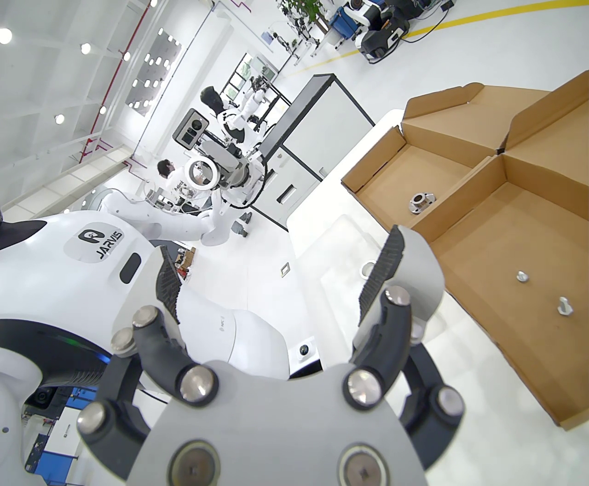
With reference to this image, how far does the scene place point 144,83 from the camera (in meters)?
4.530

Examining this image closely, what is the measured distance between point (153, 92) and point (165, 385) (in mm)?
6156

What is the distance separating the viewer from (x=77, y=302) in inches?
11.39

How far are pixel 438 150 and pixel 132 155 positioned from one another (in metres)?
6.630

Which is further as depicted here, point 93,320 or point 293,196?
point 293,196

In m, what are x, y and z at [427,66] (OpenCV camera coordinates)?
(1.437, -1.652, 2.050)

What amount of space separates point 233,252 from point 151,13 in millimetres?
4659

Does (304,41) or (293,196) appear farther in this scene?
(304,41)

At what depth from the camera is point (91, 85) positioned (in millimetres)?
4096

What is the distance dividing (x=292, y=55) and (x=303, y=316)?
502.2cm

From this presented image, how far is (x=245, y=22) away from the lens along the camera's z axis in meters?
4.023

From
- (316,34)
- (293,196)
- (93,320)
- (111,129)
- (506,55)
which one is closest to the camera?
(93,320)

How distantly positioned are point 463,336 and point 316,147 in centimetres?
93.5

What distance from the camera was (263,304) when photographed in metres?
2.125

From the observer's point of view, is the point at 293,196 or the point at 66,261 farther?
the point at 293,196

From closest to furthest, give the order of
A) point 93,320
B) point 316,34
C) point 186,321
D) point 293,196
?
1. point 93,320
2. point 186,321
3. point 293,196
4. point 316,34

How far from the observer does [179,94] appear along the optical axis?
4.558 metres

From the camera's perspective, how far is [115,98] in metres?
4.609

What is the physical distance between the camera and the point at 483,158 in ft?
1.263

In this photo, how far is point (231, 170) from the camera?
38.6 centimetres

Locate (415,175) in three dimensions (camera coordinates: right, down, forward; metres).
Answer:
(0.335, -0.147, 0.548)

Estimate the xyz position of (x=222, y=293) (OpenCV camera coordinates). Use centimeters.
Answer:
(-83.9, 82.5, 299.2)

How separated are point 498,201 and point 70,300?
689 mm
